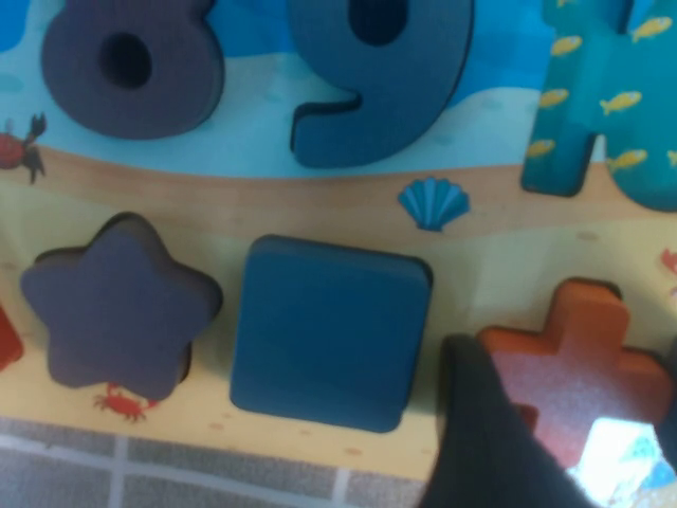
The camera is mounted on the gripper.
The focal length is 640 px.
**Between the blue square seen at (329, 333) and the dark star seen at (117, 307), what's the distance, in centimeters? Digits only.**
3.8

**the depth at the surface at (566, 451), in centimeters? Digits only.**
12.1

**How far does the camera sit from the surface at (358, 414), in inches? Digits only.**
4.7

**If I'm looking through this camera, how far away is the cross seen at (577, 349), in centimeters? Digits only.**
11.5

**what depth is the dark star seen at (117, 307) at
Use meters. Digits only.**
0.115

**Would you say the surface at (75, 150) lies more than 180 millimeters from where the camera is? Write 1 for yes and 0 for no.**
0

